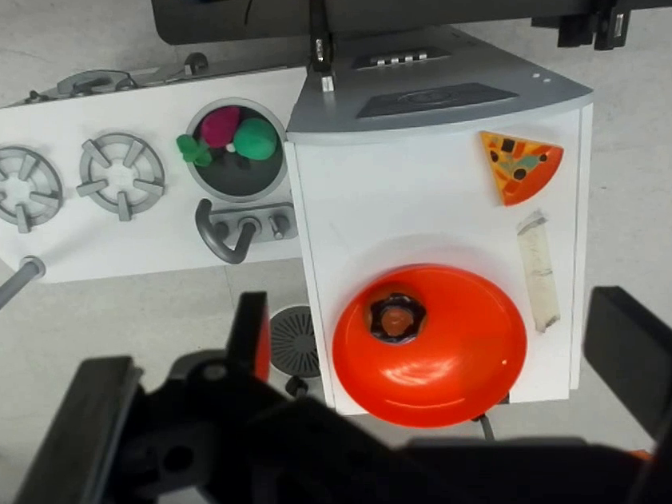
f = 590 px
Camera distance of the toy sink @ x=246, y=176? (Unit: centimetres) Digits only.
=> 93.7
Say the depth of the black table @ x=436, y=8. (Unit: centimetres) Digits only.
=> 55.6
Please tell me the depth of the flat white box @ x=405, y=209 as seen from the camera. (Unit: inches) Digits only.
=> 20.8
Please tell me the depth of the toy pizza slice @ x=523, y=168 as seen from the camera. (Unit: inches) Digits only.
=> 19.4
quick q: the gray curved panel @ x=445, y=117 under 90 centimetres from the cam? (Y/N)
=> Y
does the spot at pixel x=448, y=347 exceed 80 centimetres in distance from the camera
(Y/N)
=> N
